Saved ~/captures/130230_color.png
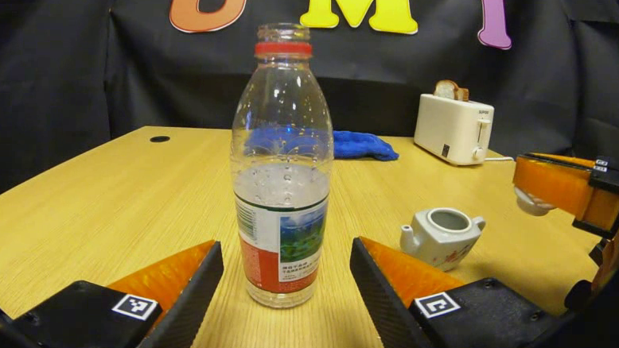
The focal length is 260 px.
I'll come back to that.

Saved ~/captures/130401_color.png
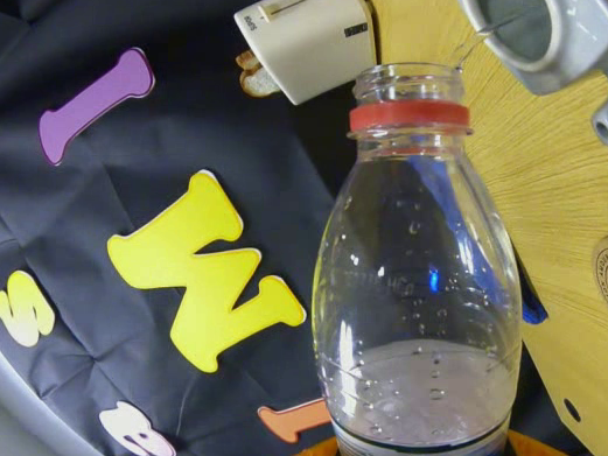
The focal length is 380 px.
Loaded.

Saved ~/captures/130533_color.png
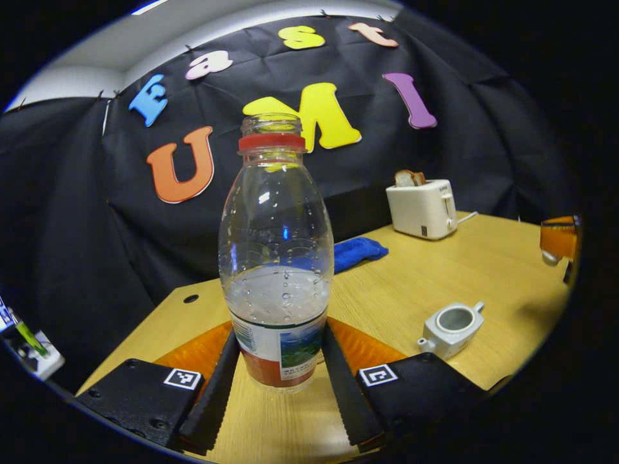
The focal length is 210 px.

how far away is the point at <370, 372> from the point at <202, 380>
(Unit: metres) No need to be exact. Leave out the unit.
0.07

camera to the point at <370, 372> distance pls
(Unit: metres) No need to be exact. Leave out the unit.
0.06

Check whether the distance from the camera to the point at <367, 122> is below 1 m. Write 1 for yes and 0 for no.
1

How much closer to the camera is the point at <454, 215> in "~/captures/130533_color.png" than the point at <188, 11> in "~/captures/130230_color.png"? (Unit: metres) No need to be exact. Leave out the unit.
0.11

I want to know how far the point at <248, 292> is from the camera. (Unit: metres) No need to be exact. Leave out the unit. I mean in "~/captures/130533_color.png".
0.08

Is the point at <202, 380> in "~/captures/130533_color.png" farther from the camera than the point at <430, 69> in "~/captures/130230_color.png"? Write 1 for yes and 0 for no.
0

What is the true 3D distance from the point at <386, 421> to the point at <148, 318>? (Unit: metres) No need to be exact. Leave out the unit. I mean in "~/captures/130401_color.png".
0.78

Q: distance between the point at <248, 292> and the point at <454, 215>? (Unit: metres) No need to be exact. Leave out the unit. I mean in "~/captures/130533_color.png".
0.55

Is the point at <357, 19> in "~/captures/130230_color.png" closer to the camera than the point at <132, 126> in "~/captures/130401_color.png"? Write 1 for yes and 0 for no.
1

